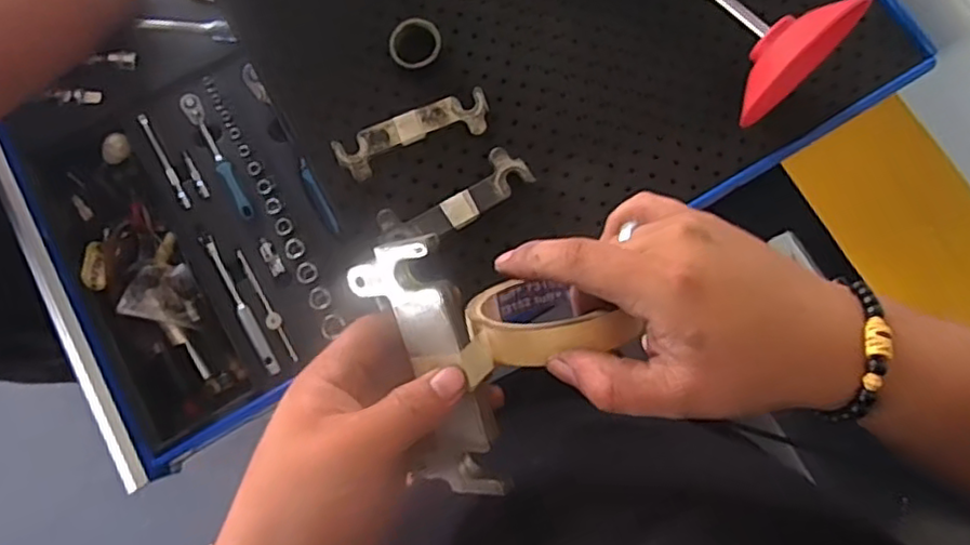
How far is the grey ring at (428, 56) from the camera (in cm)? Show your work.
Edge pixels: (387, 43), (443, 43)
Physical size ≈ 4.3 cm
Size in the image = 443 - 387 = 56 px
Focal length ≈ 690 px
Distance = focal length × physical size / size in the image = 690 × 4.3 / 56 = 53.0 cm
